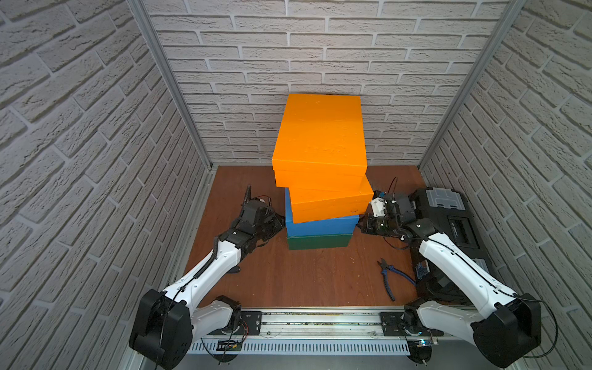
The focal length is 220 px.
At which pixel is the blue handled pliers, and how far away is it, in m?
(385, 267), 0.872 m
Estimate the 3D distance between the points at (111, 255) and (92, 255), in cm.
6.5
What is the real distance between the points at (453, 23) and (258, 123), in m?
0.829
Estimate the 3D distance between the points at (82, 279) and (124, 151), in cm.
36.0
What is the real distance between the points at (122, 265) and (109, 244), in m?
0.095
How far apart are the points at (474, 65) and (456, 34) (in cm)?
15.3
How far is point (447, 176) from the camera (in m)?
1.057
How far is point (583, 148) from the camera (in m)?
0.533
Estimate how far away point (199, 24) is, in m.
0.762
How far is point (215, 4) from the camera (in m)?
0.718
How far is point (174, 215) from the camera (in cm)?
95.5
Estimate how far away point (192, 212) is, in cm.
109.0
